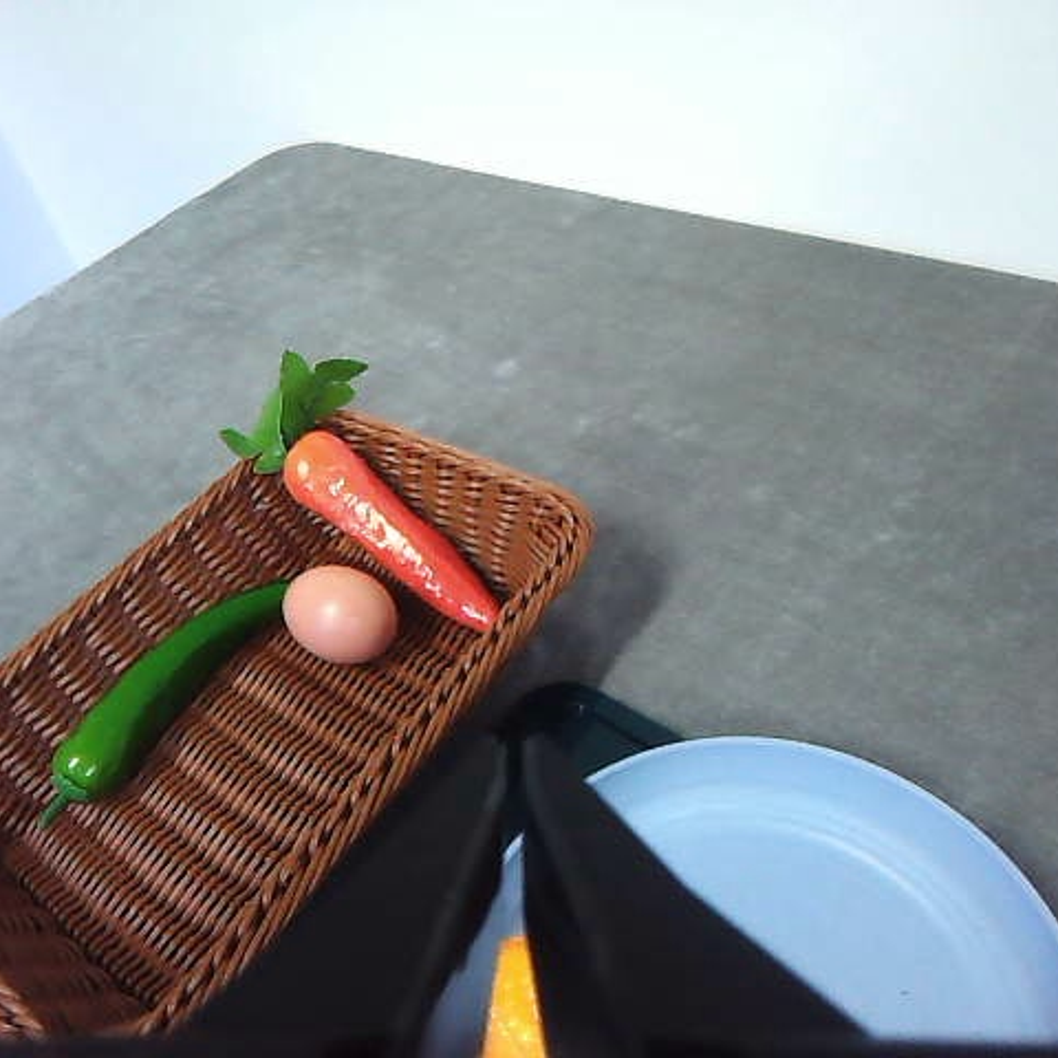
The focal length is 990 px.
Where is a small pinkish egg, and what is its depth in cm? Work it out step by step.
Position in the image: (340, 616)
Edge pixels: (288, 589), (393, 641)
Size in the image = sqrt((393 - 288)^2 + (641 - 589)^2) = 117 px
Actual size: about 5.3 cm
Depth = focal length * actual size / size in the image = 990 * 5.3 / 117 = 44.8 cm
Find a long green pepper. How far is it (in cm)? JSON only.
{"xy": [157, 691], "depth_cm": 44.0}
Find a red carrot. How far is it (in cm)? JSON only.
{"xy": [386, 527], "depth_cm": 46.6}
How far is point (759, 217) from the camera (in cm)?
68.8
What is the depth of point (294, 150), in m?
0.943
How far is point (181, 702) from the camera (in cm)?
45.4
